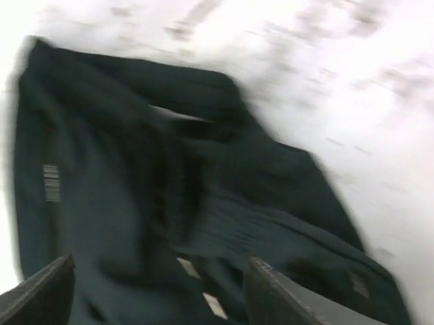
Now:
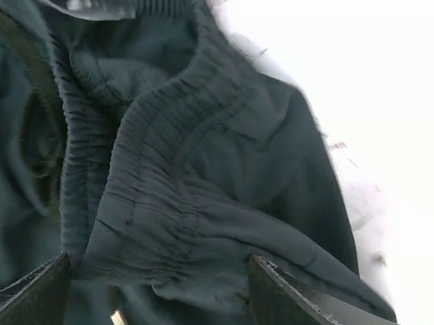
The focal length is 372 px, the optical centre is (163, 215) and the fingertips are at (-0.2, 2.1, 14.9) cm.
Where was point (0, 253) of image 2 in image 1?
[136, 252]
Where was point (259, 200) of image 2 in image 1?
[288, 208]
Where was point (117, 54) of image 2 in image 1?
[200, 137]
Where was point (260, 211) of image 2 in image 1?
[289, 214]
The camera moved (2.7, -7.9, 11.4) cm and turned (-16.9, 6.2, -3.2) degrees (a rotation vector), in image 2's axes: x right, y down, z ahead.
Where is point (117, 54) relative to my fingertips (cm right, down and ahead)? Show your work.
In image 1: (200, 137)
Lens distortion: small
Without the rotation = (200, 137) rotated by (16.9, -6.2, 3.2) degrees = (169, 13)
Disparity in x = 169 - 117 = 52 px
Pixels from centre = 169 - 163 = 6 px
Depth = (focal length · move right - pixels from centre · move ahead) / disparity = (372 · 2.7 - 6 · 11.4) / 52 = (1004.4 - 68.4) / 52 = 936 / 52 = 18.0 cm
Right of the camera = (x - centre x) · depth / focal length = (117 - 163) · 18.0 / 372 = -2.2 cm
Down from the camera = (y - centre y) · depth / focal length = (54 - 215) · 18.0 / 372 = -7.8 cm
From the fingertips = (right, down, depth) - fingertips = (-2.2, -7.8, 18.0) - (-0.2, 2.1, 14.9) = (-2.0, -9.9, 3.1) cm
Between the fingers? no
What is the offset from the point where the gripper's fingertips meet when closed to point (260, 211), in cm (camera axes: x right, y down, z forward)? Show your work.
In image 1: (289, 214)
Lens distortion: small
Without the rotation = (289, 214) rotated by (16.9, -6.2, 3.2) degrees = (253, 109)
Disparity in y = 109 - 211 = -102 px
Pixels from centre = 109 - 215 = -106 px
Depth = (focal length · move down - pixels from centre · move ahead) / disparity = (372 · (-7.9) - (-106) · 11.4) / (-102) = (-2938.8 - (-1208.4)) / (-102) = -1730.4 / (-102) = 17.0 cm
Right of the camera = (x - centre x) · depth / focal length = (260 - 163) · 17.0 / 372 = 4.4 cm
Down from the camera = (y - centre y) · depth / focal length = (211 - 215) · 17.0 / 372 = -0.2 cm
From the fingertips = (right, down, depth) - fingertips = (4.4, -0.2, 17.0) - (-0.2, 2.1, 14.9) = (4.6, -2.3, 2.1) cm
Between the fingers? no
